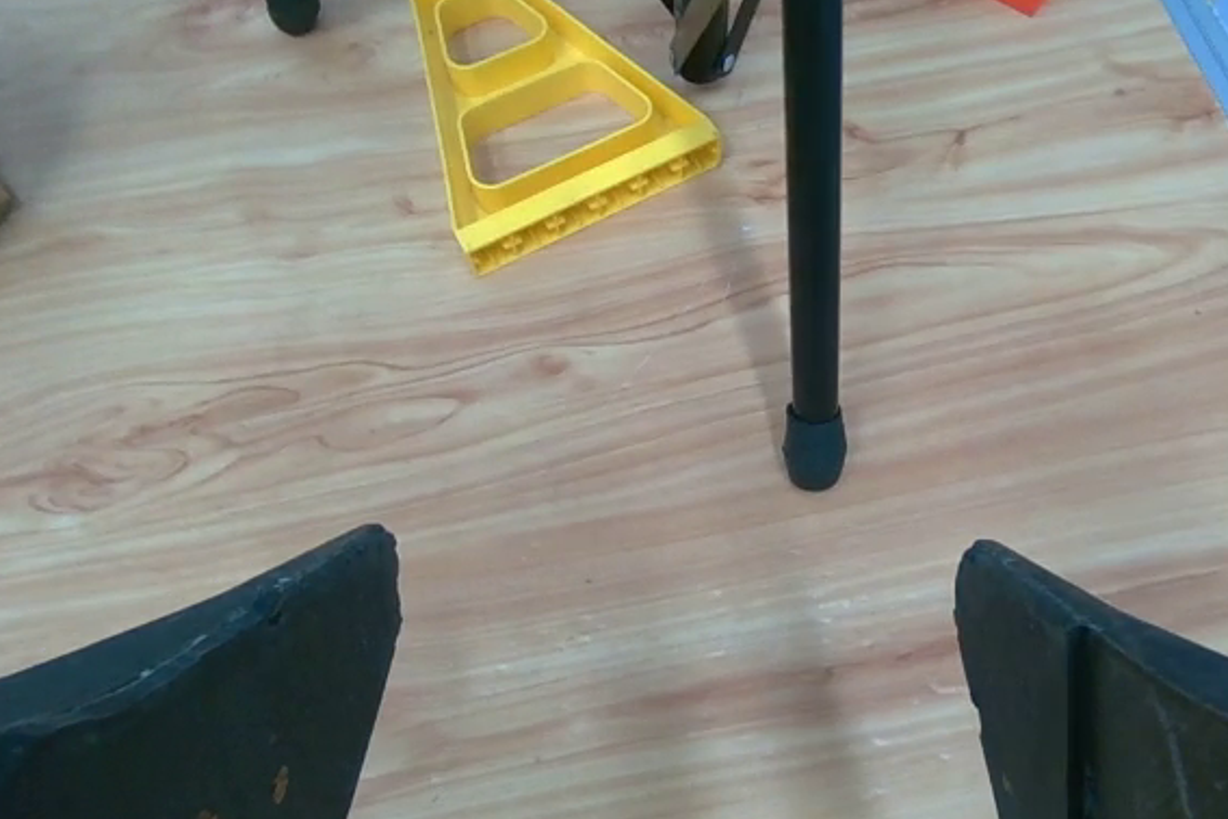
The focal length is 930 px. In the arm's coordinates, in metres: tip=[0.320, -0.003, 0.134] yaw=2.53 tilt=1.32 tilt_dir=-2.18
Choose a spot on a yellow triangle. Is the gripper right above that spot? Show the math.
Yellow triangle: at (514, 215)
Where the gripper would land: (690, 689)
Gap right in the picture ≈ -0.059 m
Gap up in the picture ≈ 0.148 m
Picture right, in the arm's axes = (cos(yaw), sin(yaw)) = (cos(2.53), sin(2.53)) = (-0.819, 0.574)
Picture up, in the arm's axes = (-sin(yaw), cos(yaw)) = (-0.574, -0.819)
Move = gap right × picture right + gap up × picture up = -0.059 × (-0.819, 0.574) + 0.148 × (-0.574, -0.819) = (-0.037, -0.155) m
Target = tip + move = (0.320, -0.003) + (-0.037, -0.155) = (0.283, -0.158) m
Length of the move = √((-0.037)² + (-0.155)²) = 0.159 m
Lined up (within 0.02 m)? 0.159 ≥ 0.02, so no
